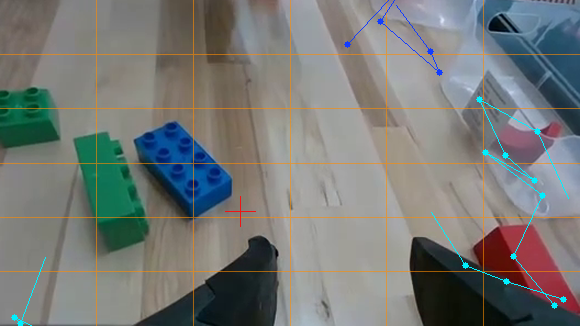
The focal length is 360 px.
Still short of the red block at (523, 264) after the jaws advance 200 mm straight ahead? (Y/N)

N

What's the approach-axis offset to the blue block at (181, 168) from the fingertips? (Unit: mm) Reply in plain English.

In the pointing direction, the distance still to close between the jaws and the blue block at (181, 168) is 121 mm.

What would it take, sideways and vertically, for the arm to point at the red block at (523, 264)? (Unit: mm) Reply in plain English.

The horizontal and vertical correction to target the red block at (523, 264) is 123 mm to the right and 61 mm down.

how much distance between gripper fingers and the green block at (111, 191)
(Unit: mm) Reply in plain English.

The distance separating the green block at (111, 191) from the fingertips is 148 mm.

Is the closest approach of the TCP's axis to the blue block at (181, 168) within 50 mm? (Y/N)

N

